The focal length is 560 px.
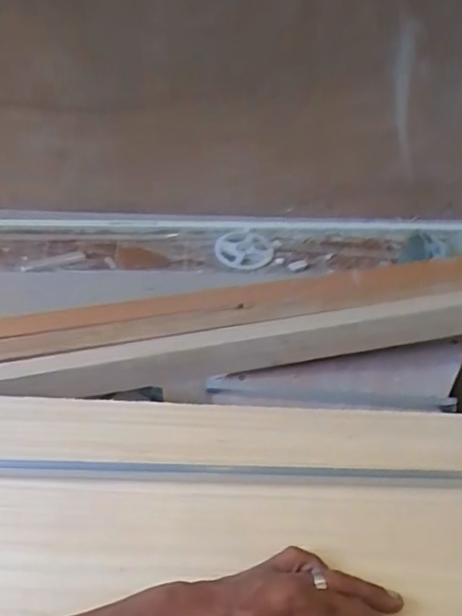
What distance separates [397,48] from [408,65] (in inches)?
2.03

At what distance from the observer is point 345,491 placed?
485mm

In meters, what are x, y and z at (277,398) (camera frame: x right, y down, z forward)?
(0.051, 0.099, 0.604)

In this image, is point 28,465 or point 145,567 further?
point 28,465

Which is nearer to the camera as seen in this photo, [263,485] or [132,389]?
[263,485]

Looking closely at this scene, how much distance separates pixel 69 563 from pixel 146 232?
85.0 cm

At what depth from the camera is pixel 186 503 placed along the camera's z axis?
48.1cm

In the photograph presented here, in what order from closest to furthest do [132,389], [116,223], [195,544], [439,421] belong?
1. [195,544]
2. [439,421]
3. [132,389]
4. [116,223]

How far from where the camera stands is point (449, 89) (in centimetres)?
111.5

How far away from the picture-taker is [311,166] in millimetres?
1330

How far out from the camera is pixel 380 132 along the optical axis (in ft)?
4.078

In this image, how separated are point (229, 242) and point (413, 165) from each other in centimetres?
45.4

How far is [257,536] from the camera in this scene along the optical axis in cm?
45.9

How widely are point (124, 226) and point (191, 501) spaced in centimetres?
82.7

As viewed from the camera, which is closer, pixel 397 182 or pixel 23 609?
pixel 23 609

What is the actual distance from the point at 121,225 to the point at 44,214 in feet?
0.537

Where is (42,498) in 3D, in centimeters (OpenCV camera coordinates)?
(-16.2, 16.5, 48.1)

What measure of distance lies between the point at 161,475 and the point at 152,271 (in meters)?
0.686

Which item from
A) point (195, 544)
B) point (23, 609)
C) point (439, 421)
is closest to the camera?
point (23, 609)

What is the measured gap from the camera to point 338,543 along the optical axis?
1.495 feet

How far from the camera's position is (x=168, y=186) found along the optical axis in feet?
4.270

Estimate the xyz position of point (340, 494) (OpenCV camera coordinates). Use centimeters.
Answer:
(9.6, 16.4, 48.5)

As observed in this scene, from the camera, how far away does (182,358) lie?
60.4 cm
